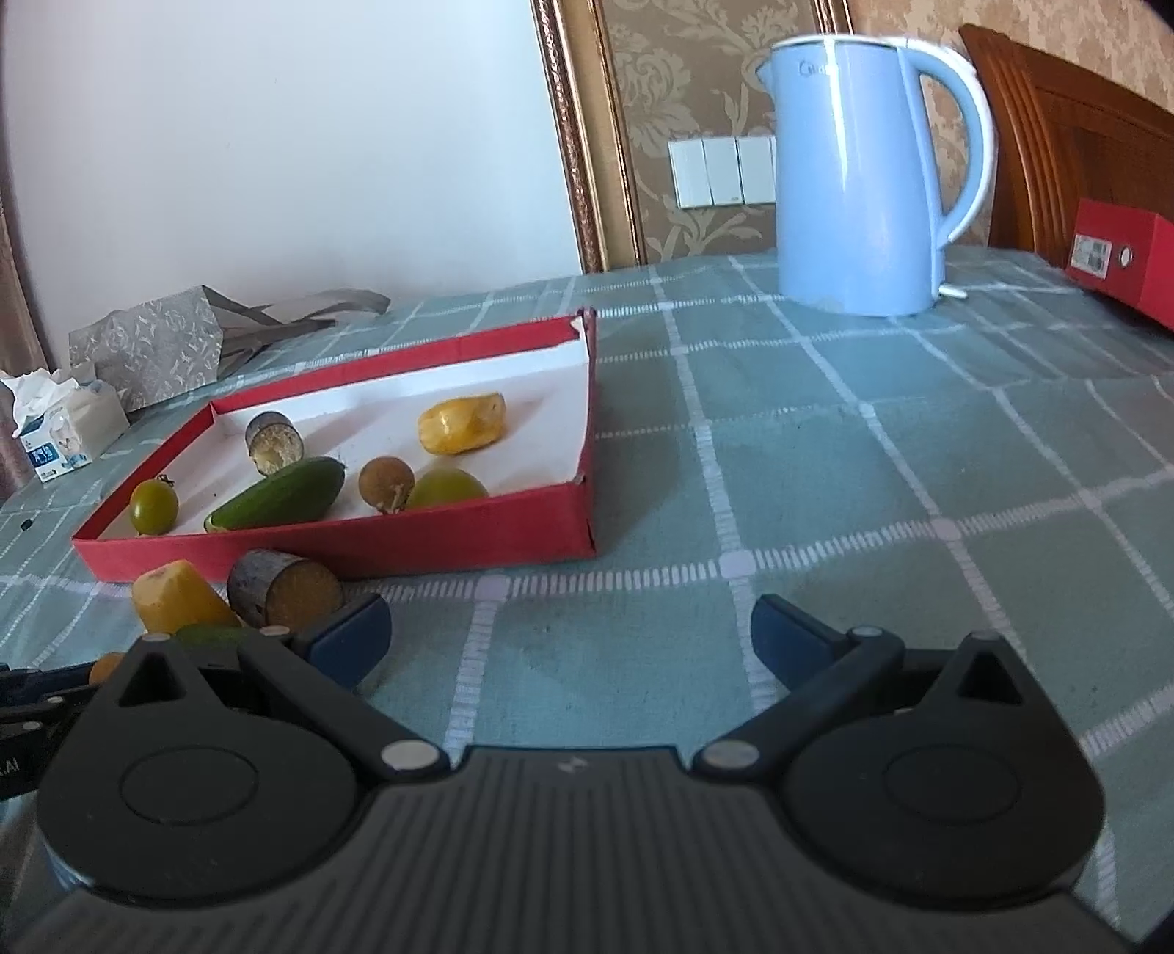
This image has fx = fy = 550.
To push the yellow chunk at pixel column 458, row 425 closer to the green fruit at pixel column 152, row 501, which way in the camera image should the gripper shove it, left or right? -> left
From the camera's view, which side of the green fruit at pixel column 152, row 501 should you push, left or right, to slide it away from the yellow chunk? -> right
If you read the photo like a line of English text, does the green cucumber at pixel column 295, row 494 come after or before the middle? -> before
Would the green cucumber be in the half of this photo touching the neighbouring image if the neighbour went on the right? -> no
